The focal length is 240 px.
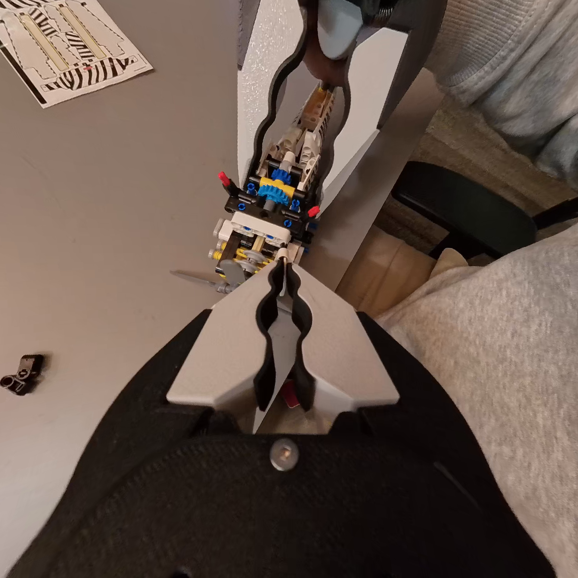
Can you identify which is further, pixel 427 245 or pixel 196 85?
pixel 427 245

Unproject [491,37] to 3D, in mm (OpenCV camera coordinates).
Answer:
(152, -189, 182)

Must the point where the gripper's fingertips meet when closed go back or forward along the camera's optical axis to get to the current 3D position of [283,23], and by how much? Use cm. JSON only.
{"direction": "back", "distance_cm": 2.9}

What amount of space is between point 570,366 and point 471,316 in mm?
60

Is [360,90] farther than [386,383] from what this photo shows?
Yes

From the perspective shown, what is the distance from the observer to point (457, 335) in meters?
0.192

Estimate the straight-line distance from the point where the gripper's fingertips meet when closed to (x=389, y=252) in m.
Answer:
0.234

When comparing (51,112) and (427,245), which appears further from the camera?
(427,245)

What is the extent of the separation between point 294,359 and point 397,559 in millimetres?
158

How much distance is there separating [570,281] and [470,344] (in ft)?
0.267

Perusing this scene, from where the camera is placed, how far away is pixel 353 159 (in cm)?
15.0

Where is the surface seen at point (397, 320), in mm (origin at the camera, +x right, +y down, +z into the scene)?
(100, 29, 222)

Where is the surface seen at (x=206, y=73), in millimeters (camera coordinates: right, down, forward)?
(-86, -226, 255)

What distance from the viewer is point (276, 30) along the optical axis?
12.5cm

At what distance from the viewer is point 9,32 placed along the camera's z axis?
224 millimetres

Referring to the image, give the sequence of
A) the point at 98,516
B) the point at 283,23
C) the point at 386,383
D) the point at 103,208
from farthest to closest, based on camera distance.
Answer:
the point at 103,208 → the point at 283,23 → the point at 386,383 → the point at 98,516

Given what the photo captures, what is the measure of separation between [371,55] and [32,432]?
0.296 meters

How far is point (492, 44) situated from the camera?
18.5 centimetres

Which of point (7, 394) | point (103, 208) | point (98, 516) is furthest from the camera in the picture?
point (103, 208)

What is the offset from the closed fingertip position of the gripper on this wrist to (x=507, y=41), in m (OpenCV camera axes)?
(0.163, -0.170, 0.029)

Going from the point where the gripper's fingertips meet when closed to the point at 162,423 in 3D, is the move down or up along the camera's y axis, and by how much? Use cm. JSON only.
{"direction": "down", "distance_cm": 4.7}

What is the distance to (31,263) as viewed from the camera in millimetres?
178

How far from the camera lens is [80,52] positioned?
23.3cm

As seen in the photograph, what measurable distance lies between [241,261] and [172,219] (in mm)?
92

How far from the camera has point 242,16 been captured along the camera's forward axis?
0.408 feet

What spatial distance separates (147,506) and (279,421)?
0.156 m

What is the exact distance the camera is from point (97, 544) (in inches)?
1.54
